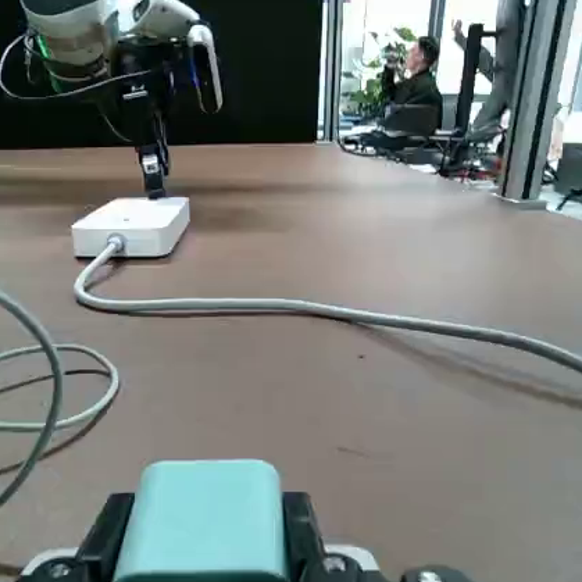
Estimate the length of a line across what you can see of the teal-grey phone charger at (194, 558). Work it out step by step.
Real size ~ 3.6 cm
Edge pixels: (118, 558), (285, 558)
Apparent size = 285 - 118 = 167 px
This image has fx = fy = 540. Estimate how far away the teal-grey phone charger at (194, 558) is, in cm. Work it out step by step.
Distance = focal length * real size / apparent size = 540 * 3.6 / 167 = 11.6 cm
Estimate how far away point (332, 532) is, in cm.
17.1
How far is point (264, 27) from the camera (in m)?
1.577
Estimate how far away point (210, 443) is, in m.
0.217
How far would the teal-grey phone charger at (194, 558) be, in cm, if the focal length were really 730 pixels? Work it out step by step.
Distance = focal length * real size / apparent size = 730 * 3.6 / 167 = 15.7 cm
